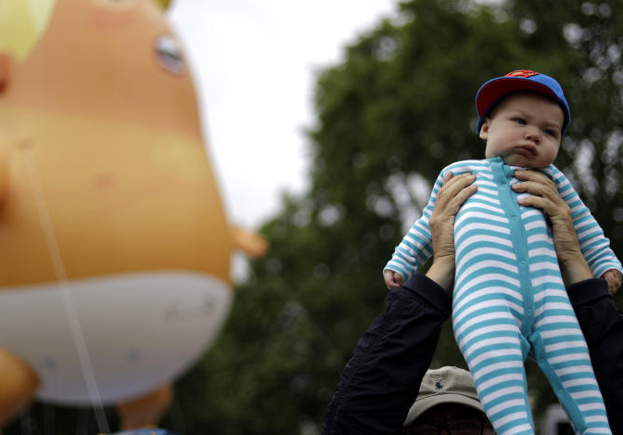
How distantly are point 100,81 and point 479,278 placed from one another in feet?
27.0

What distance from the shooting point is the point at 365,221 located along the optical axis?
72.9ft

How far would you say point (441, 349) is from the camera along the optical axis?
1713cm

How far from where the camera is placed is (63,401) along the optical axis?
35.4 ft

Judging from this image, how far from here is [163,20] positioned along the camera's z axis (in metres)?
10.9

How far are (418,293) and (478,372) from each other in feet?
0.83

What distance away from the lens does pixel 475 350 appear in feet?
7.32

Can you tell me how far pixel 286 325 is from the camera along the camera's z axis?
86.7 feet

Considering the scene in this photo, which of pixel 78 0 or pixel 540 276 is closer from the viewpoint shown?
pixel 540 276

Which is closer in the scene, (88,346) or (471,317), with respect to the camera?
(471,317)

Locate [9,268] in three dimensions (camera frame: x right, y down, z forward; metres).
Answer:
(-2.73, 0.46, 9.43)

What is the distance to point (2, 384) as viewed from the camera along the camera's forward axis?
384 inches

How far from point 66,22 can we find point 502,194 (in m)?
8.39

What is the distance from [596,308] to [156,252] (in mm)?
7427

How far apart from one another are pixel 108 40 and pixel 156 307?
2682mm

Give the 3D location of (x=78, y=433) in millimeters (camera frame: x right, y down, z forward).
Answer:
(-5124, 4748, 23002)

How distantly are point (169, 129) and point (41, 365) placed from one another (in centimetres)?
257

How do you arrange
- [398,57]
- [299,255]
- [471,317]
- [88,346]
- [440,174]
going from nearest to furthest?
1. [471,317]
2. [440,174]
3. [88,346]
4. [398,57]
5. [299,255]

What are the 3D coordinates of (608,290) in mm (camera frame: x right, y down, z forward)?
(693, 171, 2472)

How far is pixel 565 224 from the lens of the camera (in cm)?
249

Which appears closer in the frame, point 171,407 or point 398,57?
point 398,57

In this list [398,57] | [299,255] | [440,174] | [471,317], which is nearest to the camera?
[471,317]

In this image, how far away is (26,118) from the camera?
32.6ft
